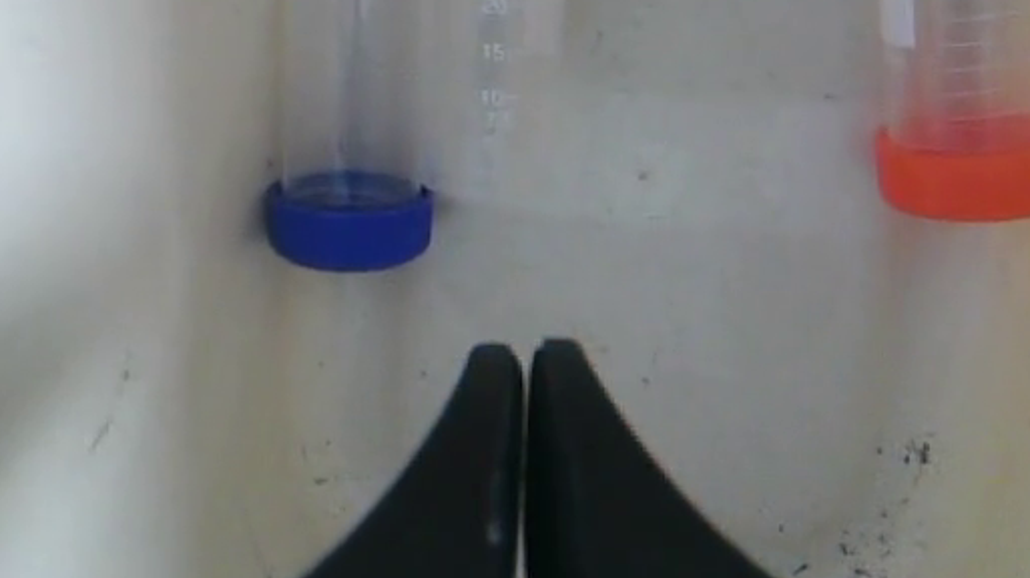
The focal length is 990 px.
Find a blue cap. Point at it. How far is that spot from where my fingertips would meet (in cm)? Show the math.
Where the fingertips would meet: pixel (526, 416), depth ≈ 12.0 cm
Blue cap: pixel (336, 219), depth ≈ 20.2 cm
Forward = object depth − fingertip depth = 20.2 − 12.0 = 8.2 cm
Right of the fingertips ≈ -3.9 cm
Down from the fingertips ≈ -1.8 cm
Straight-line distance = √(forward² + right² + down²) = √(8.2² + (-3.9)² + (-1.8)²) = 9.3 cm
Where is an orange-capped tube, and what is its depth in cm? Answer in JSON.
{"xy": [972, 139], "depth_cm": 18.3}
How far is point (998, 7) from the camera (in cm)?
18.1
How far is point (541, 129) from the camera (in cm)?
21.9
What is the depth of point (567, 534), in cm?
7.8
